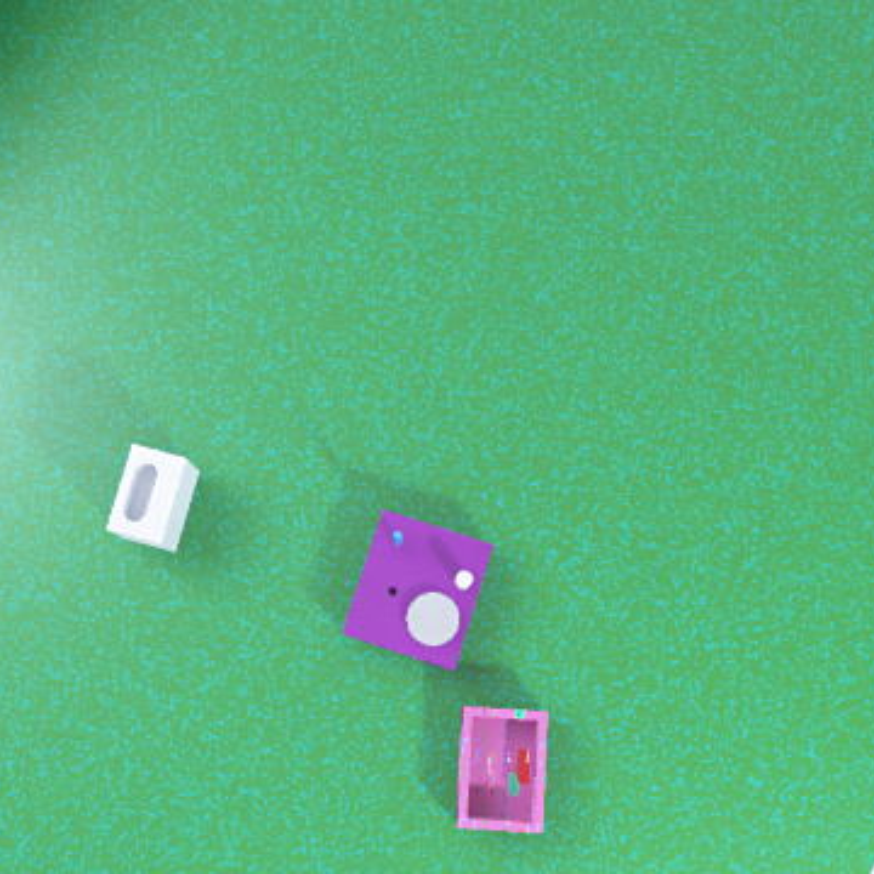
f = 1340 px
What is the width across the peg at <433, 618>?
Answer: Roughly 1.6 inches.
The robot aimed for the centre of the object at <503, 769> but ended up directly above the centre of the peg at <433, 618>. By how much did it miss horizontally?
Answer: Roughly 4.9 inches.
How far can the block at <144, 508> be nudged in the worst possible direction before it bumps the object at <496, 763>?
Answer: Roughly 10.1 inches.
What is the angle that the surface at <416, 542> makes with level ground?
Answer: Roughly 0°.
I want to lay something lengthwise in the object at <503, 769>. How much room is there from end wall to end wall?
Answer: Roughly 2.9 inches.
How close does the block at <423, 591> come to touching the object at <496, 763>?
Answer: Roughly 1.1 inches.
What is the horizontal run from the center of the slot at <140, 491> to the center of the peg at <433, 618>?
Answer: Roughly 9.4 inches.
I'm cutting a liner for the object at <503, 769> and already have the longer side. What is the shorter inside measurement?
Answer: Roughly 2.0 inches.
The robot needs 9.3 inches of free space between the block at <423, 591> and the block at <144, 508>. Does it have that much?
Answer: No.
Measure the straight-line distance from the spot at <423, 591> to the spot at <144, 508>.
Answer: Roughly 8.8 inches.
